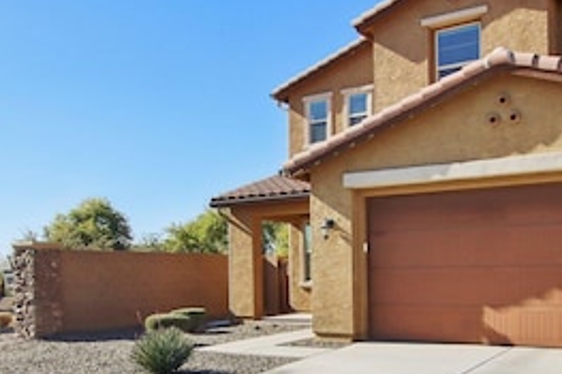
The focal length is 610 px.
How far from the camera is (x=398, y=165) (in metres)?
11.7

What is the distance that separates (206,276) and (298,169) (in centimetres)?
901

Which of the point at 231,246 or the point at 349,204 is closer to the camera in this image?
the point at 349,204

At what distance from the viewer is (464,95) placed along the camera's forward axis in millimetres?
11130

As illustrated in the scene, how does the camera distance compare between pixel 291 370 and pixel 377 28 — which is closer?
pixel 291 370

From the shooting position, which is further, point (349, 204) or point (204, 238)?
point (204, 238)

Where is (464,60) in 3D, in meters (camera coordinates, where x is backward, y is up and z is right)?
(-14.16, 2.78, 4.19)

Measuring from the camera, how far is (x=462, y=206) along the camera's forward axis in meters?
11.3

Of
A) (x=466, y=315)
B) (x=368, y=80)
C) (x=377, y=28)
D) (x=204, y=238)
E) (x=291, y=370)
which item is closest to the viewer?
(x=291, y=370)

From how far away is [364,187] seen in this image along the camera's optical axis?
12.0 metres

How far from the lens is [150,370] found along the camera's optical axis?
890 centimetres

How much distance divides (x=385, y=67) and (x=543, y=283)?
22.0 ft

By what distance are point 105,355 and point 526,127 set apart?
8729 millimetres

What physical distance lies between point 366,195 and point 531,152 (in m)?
3.27

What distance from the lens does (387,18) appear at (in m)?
14.9

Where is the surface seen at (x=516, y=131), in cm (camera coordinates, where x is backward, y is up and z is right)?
(-1049, 91, 404)

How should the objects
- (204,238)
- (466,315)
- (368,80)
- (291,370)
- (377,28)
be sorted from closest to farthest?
(291,370)
(466,315)
(377,28)
(368,80)
(204,238)

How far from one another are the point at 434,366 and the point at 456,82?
5.03m

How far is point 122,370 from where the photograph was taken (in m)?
9.64

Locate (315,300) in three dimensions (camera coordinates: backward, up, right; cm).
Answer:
(-1216, -234, 71)

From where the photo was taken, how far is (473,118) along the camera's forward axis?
1100 cm

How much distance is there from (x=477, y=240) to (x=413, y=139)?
2.23 metres

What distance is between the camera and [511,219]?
1076 centimetres
